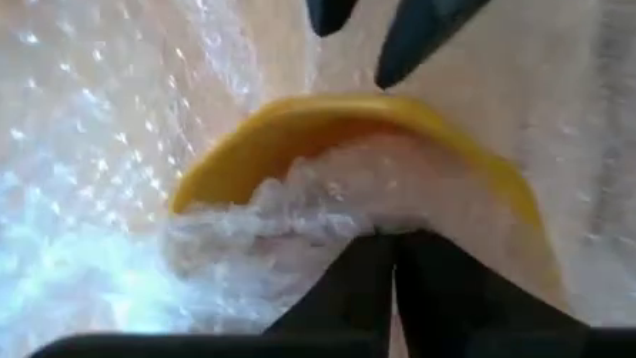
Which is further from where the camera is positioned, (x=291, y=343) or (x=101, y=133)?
(x=101, y=133)

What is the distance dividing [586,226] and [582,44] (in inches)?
2.82

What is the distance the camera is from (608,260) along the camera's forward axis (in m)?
0.18

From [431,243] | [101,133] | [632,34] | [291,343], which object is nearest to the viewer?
[291,343]

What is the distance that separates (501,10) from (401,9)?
8.5cm

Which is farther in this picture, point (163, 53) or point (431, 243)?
point (163, 53)

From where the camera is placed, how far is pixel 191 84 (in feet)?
0.67

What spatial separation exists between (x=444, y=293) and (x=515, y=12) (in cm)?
14.3

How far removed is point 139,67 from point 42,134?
61mm

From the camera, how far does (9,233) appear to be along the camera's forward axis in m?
0.24

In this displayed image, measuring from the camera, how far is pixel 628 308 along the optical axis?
7.16 inches

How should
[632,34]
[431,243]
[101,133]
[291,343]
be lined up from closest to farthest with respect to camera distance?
[291,343], [431,243], [632,34], [101,133]

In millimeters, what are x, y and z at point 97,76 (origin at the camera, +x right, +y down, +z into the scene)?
(-100, -47, 215)

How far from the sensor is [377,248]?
0.08m

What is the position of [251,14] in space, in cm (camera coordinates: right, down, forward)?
(-2.7, -6.9, 19.3)

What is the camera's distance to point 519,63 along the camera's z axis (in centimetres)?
17.4

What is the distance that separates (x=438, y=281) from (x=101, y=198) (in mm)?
197

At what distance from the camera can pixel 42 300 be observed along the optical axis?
0.24 m

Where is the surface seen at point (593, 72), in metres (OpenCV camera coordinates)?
(0.106, -0.041, 0.168)

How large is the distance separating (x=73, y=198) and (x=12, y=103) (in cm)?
5.4

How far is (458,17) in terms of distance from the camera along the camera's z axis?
0.336ft

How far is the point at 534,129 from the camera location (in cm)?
17.7
